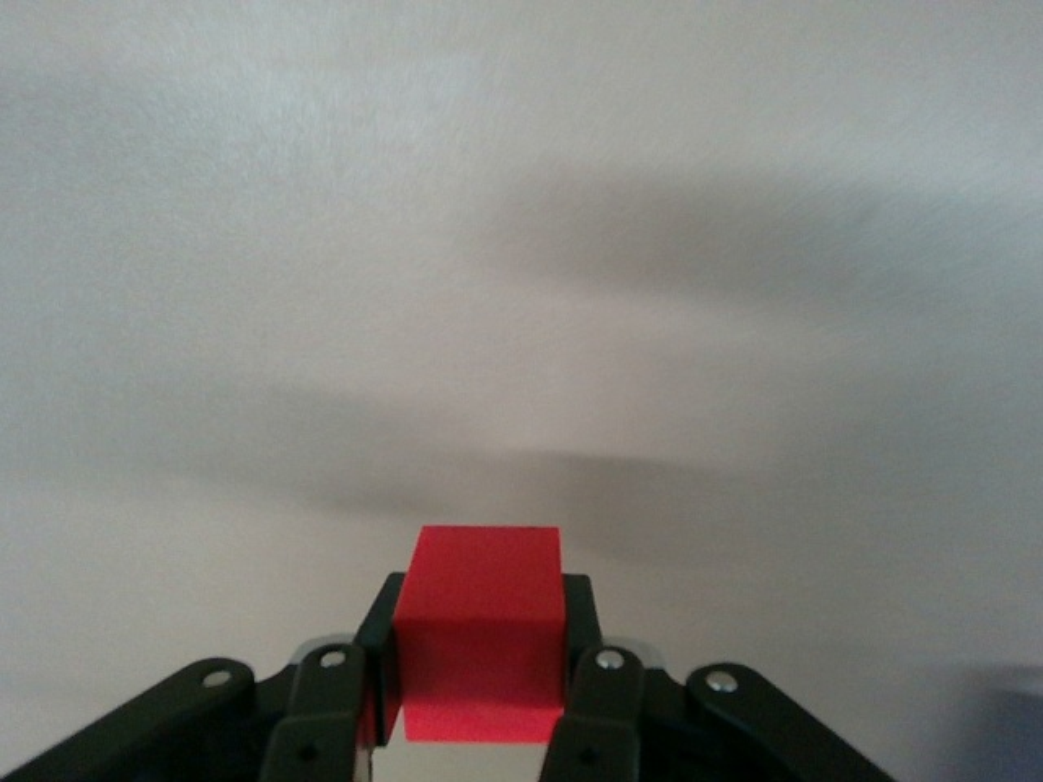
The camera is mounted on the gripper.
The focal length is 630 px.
1. What's the actual width across the red cube? Report lengths in cm. No need to be exact.
3
